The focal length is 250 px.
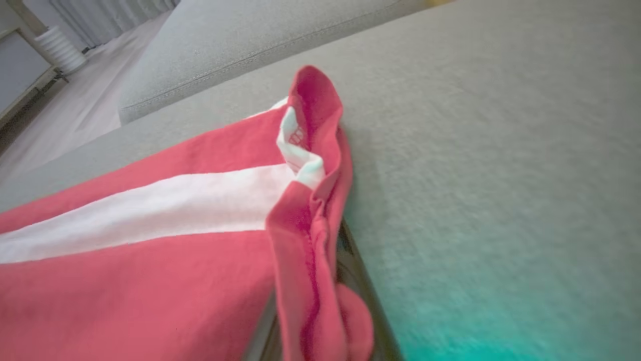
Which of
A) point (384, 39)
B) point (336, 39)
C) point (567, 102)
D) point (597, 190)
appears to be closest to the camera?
point (597, 190)

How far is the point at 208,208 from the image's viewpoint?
0.375 ft

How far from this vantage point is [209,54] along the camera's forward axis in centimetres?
37.2

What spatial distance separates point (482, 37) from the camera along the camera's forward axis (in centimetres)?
15.9

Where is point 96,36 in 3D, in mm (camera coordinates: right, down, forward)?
(-2624, -1923, 2729)

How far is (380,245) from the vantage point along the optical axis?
0.300ft

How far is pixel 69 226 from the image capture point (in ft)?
0.43

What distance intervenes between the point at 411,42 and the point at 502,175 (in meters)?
0.13

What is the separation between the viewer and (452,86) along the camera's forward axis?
0.440 ft

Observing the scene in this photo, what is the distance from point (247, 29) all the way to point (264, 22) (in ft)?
0.10

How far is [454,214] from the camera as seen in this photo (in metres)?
0.09

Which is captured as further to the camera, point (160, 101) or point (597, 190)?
point (160, 101)

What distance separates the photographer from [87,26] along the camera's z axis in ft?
8.67

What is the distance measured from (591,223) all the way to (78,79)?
3184 millimetres

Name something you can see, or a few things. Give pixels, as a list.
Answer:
- bunched red hem (310,251)

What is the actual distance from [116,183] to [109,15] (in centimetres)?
394.6

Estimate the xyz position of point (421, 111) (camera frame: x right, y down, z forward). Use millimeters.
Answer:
(53, -46, 128)

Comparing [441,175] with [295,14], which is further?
[295,14]
